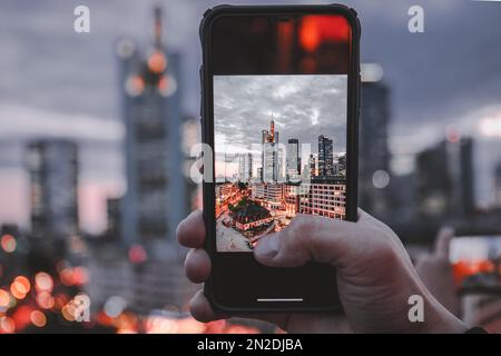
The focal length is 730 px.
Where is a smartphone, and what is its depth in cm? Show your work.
Location: (276, 145)
Opposite edges: (263, 309), (287, 7)
Size in pixels = sqrt((287 - 263)**2 + (309 - 7)**2) = 303 px
Real size ~ 15.5 cm
Distance = focal length * real size / size in pixels = 730 * 15.5 / 303 = 37.3 cm
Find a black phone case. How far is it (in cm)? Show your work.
Location: (210, 126)
Opposite edges: (255, 310), (295, 6)
Size in pixels = sqrt((295 - 255)**2 + (310 - 6)**2) = 307 px
Real size ~ 15.7 cm
Distance = focal length * real size / size in pixels = 730 * 15.7 / 307 = 37.3 cm
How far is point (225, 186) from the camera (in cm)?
37.0
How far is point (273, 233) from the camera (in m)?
0.37
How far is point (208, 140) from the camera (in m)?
0.37
